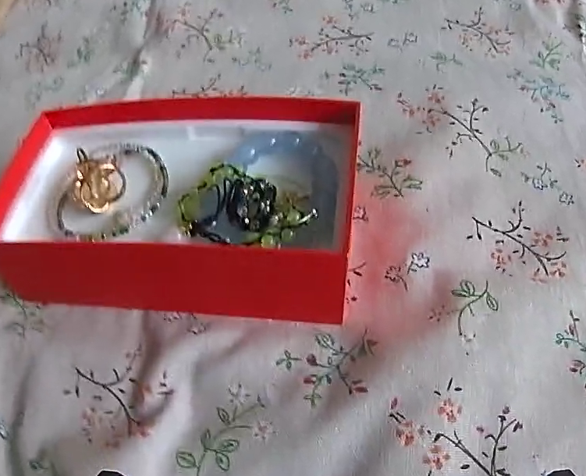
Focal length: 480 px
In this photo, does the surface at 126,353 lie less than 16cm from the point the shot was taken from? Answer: no
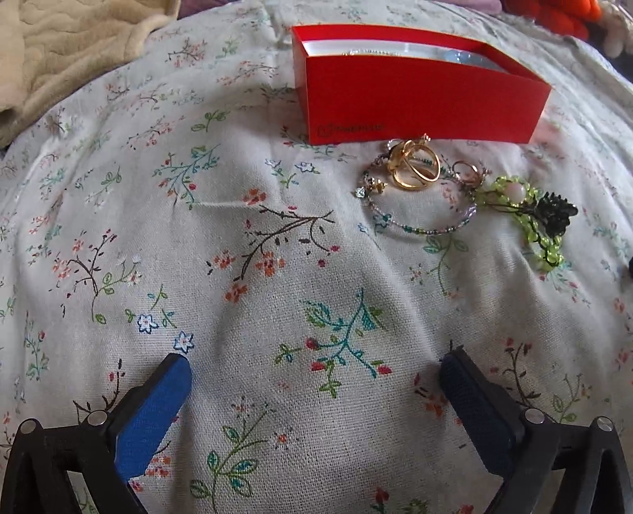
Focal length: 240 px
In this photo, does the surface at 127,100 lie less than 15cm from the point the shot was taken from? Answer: no
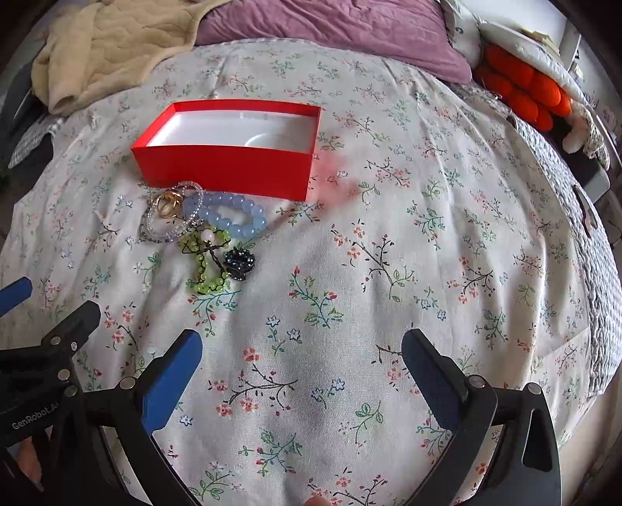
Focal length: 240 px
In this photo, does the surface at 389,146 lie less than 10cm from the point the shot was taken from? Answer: no
